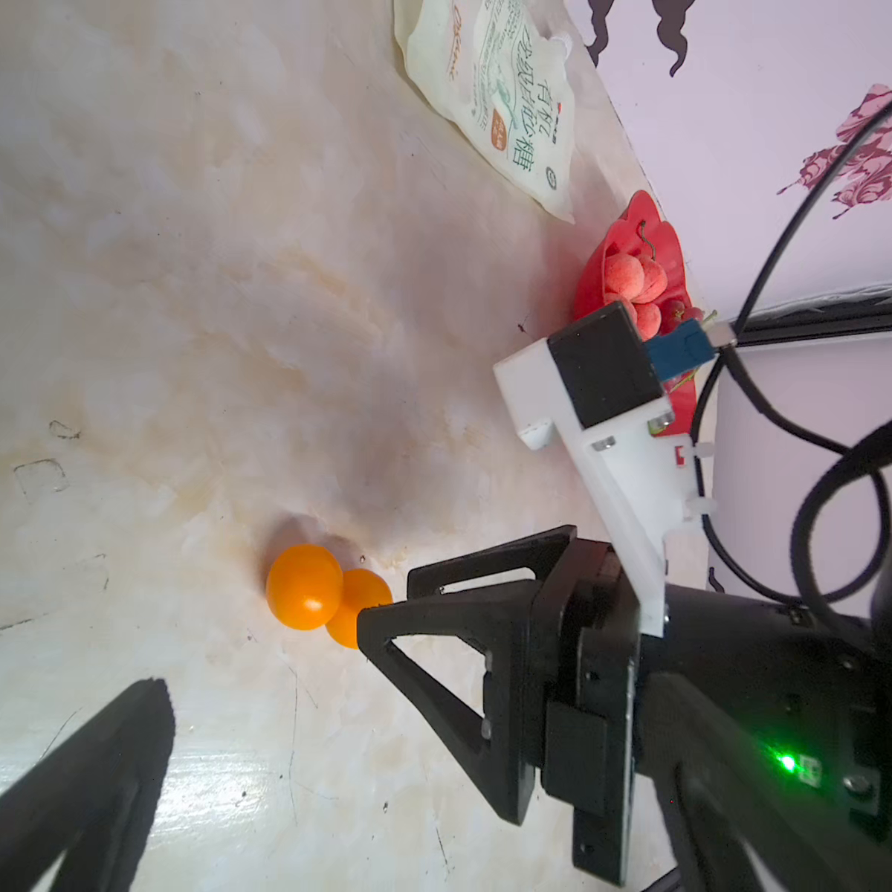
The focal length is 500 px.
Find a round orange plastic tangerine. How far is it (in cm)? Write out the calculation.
Pixel: (303, 580)
Edges: (266, 587), (342, 587)
Apparent size = 342 - 266 = 76 px
True size ~ 3.1 cm
Distance from the camera = focal length * true size / apparent size = 500 * 3.1 / 76 = 20.4 cm
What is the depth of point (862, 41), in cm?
47.0
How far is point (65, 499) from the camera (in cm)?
16.4
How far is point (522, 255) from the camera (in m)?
0.376
